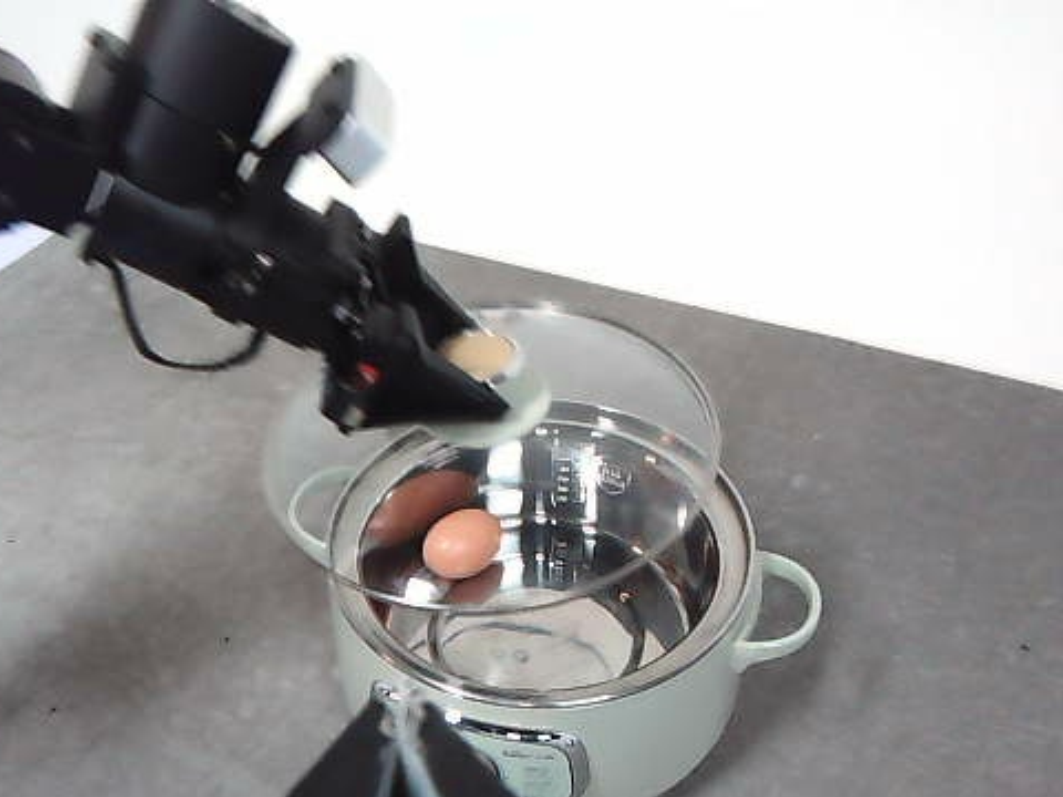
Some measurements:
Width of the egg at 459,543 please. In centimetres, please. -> about 5.3 centimetres
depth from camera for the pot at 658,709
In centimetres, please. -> about 50.0 centimetres
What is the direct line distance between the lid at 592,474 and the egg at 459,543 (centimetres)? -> about 9.3 centimetres
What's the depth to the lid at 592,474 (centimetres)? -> about 62.0 centimetres
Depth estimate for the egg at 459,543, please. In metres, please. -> about 0.631 metres
